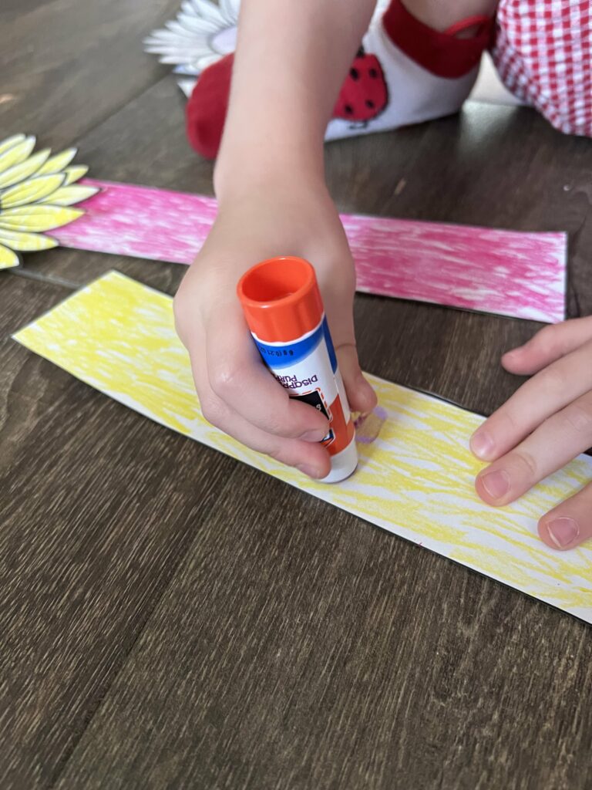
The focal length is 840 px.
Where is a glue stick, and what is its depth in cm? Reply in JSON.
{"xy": [299, 349], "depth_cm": 24.1}
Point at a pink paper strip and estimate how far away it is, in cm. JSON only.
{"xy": [371, 245], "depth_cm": 38.5}
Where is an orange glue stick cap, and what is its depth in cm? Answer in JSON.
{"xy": [281, 298], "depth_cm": 23.2}
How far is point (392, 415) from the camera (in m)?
0.312
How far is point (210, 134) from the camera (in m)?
0.454
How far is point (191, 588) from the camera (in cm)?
26.8
